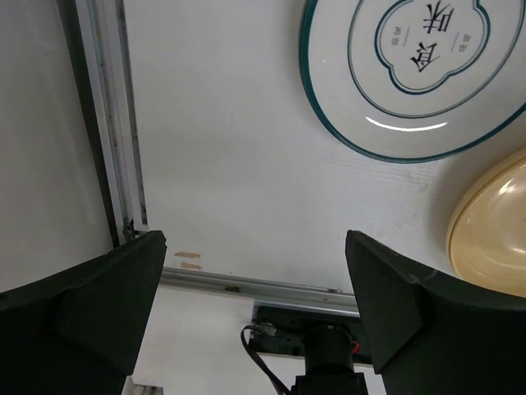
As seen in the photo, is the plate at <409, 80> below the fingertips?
No.
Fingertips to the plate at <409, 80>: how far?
About 19.4 cm.
